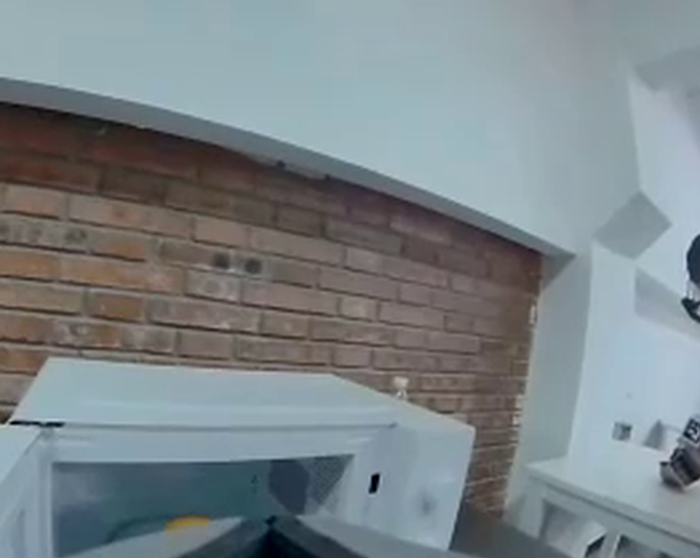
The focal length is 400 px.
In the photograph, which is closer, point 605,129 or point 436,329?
point 436,329

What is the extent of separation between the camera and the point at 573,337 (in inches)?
50.56

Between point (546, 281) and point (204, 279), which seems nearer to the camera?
point (204, 279)

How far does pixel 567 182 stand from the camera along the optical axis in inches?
51.32

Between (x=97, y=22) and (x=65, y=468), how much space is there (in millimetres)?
698

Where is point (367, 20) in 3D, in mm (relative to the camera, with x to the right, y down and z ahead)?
(56, -588, 857)

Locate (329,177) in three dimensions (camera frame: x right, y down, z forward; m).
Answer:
(-0.044, -0.240, 0.948)

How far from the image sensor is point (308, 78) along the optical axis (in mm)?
769

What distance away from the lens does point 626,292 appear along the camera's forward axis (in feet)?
4.70

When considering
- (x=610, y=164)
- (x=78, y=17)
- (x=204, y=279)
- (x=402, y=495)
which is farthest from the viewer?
(x=610, y=164)

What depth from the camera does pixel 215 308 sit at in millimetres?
784

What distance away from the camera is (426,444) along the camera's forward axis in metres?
0.39

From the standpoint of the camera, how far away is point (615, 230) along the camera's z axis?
4.229 feet

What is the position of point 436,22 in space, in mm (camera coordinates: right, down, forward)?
(241, -663, 984)

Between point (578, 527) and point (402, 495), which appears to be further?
point (578, 527)

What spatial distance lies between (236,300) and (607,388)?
4.325 ft

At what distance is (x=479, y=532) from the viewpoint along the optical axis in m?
0.65

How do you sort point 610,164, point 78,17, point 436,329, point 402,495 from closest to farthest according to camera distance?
point 402,495 < point 78,17 < point 436,329 < point 610,164

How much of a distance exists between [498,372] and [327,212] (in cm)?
78.9

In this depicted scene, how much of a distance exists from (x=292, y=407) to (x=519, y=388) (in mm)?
1197

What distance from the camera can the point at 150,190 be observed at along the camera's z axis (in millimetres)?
719

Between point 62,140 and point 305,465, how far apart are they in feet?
2.34

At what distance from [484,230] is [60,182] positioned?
1140mm
